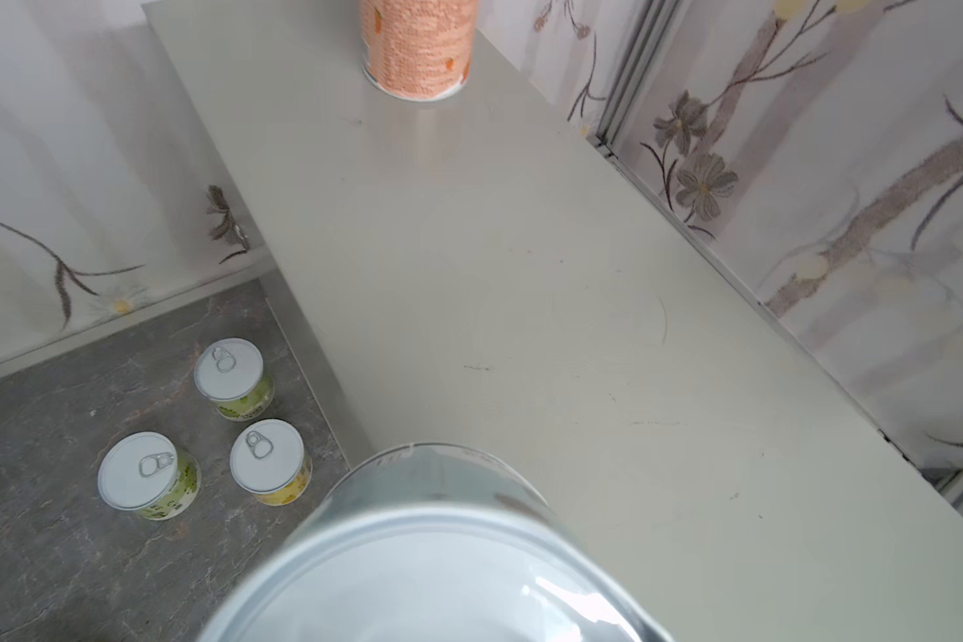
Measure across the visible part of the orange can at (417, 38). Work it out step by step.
True size ≈ 6.8 cm
Edges: (362, 38), (473, 38)
Size in pixels = 473 − 362 = 111 px
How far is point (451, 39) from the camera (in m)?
0.261
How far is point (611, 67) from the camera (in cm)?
77.0
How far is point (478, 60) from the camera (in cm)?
31.1
